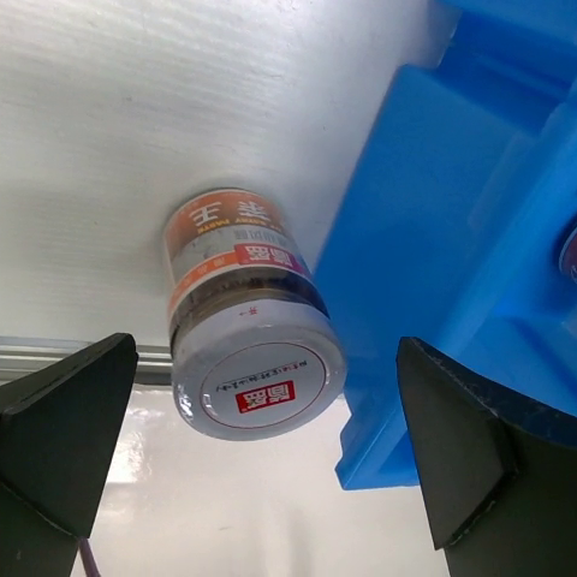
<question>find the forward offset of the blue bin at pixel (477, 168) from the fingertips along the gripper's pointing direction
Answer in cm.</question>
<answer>About 4.0 centimetres</answer>
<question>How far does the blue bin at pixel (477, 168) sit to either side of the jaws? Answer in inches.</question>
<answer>Right 2.6 inches</answer>
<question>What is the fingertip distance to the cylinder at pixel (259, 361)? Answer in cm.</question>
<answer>About 0.5 centimetres</answer>
